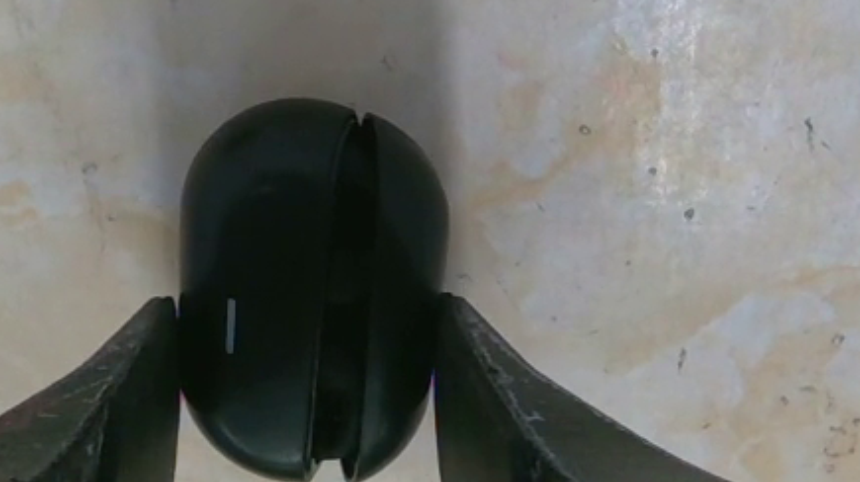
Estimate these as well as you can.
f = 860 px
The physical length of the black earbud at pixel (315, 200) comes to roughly 6 centimeters.
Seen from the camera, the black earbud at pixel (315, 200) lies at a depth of 13 centimeters.
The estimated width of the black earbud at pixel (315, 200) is 4 centimeters.
